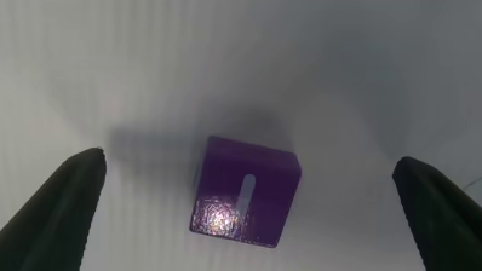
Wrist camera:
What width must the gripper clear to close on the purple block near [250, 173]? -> 2.9 cm
